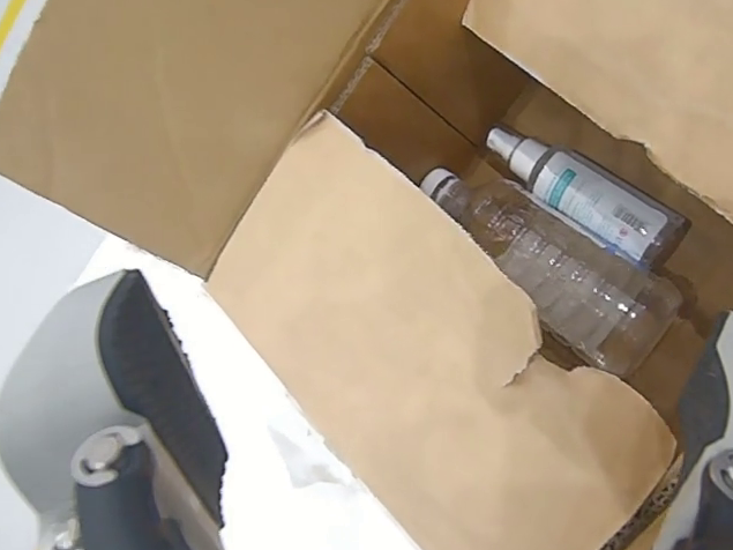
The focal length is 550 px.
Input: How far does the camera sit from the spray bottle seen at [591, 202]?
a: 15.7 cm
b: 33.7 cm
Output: b
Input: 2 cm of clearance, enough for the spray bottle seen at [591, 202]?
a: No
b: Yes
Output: a
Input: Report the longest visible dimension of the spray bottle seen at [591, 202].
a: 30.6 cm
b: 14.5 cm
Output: b
